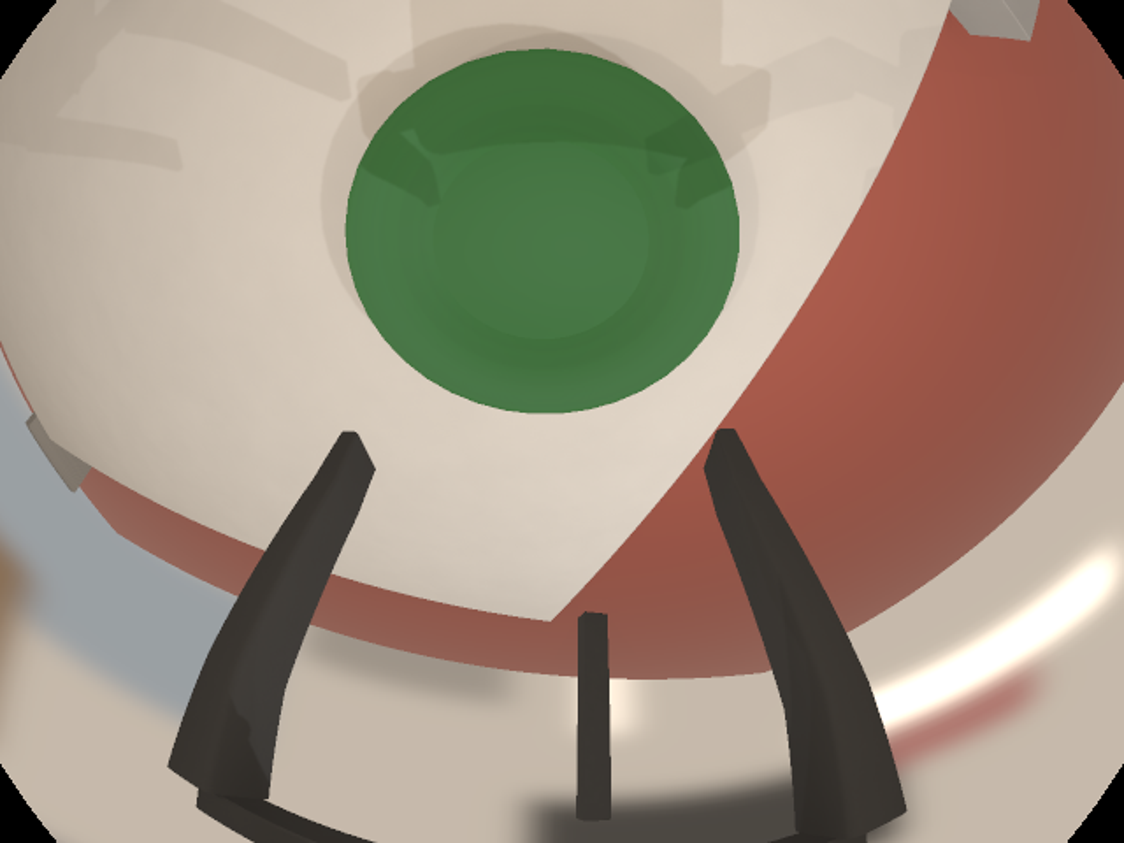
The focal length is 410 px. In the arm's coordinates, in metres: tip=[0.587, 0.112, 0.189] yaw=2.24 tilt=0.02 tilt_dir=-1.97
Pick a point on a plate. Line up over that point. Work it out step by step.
Plate: at (541, 232)
Going straight down, the gripper lands at: (552, 263)
Gap right in the picture ≈ -0.005 m
Gap up in the picture ≈ 0.017 m
Picture right, in the arm's axes = (cos(yaw), sin(yaw)) = (cos(2.24), sin(2.24)) = (-0.620, 0.784)
Picture up, in the arm's axes = (-sin(yaw), cos(yaw)) = (-0.784, -0.620)
Move = gap right · picture right + gap up · picture up = -0.005 · (-0.620, 0.784) + 0.017 · (-0.784, -0.620) = (-0.010, -0.014) m
Goal = tip + move = (0.587, 0.112) + (-0.010, -0.014) = (0.577, 0.098) m
Distance to move = √((-0.010)² + (-0.014)²) = 0.017 m
Lined up already (within 0.02 m)? 0.017 < 0.02, so yes
